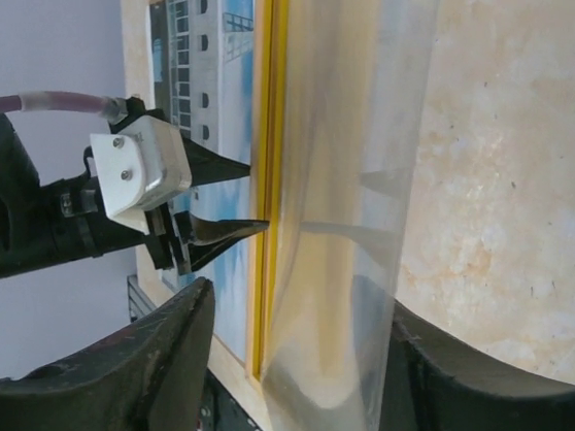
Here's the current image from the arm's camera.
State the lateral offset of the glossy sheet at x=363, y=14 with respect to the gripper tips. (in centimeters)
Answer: About 4.9 cm right, I think.
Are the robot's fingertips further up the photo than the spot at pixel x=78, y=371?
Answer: Yes.
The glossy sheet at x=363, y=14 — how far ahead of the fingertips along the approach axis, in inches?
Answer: 8.2 in.
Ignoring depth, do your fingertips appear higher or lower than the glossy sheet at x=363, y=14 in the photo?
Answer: In the photo, the fingertips appear lower than the glossy sheet at x=363, y=14.
